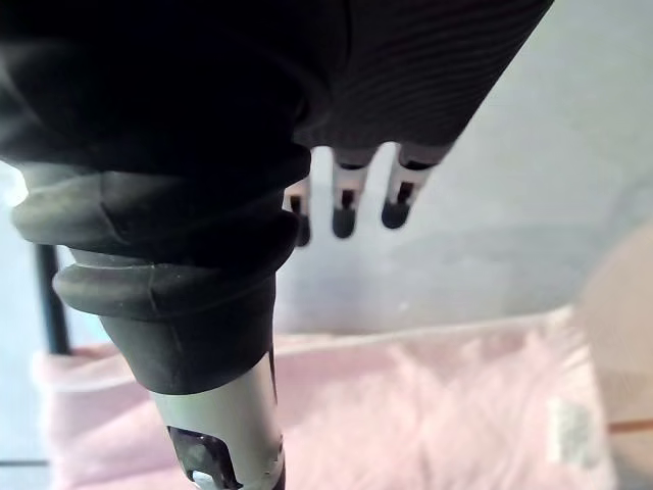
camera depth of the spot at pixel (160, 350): 6.8cm
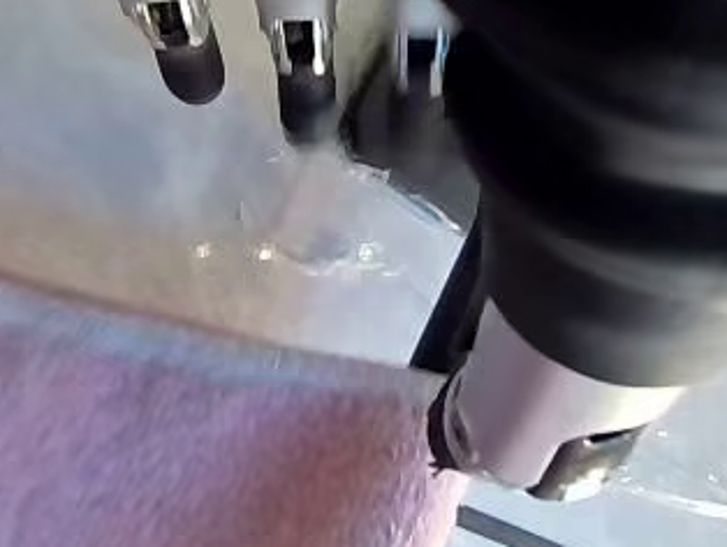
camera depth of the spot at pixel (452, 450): 10.6cm
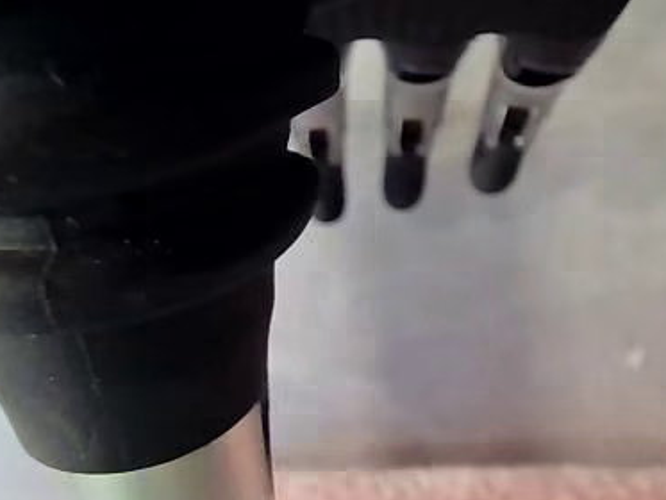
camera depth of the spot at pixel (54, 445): 7.2cm
